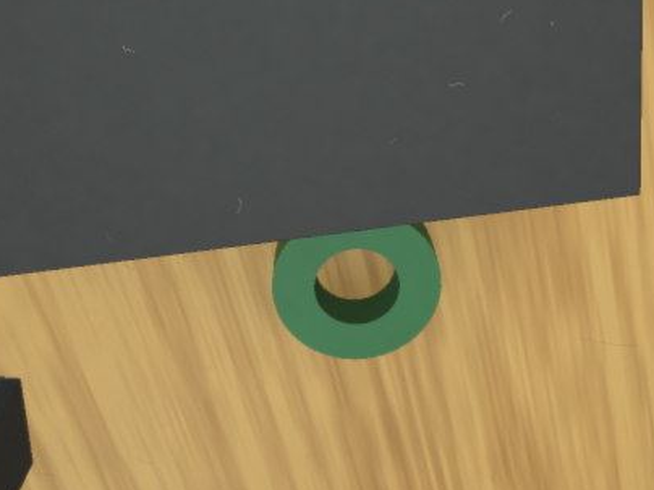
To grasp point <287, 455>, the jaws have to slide left.
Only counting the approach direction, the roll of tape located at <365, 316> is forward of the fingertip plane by 194mm.
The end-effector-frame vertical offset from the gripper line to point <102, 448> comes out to 171mm down.
